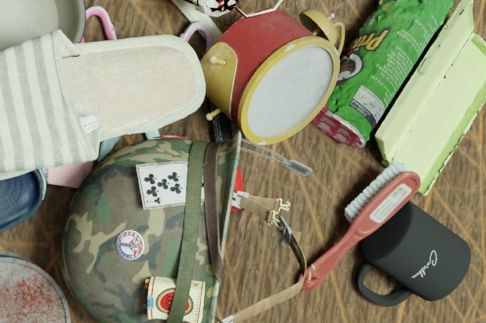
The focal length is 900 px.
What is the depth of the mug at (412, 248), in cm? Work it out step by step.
Endpoints: (359, 255), (471, 255)
Physical span ≈ 12.0 cm
Apparent span = 471 - 359 = 112 px
Depth = focal length · physical span / apparent span = 900 · 12.0 / 112 = 96.4 cm
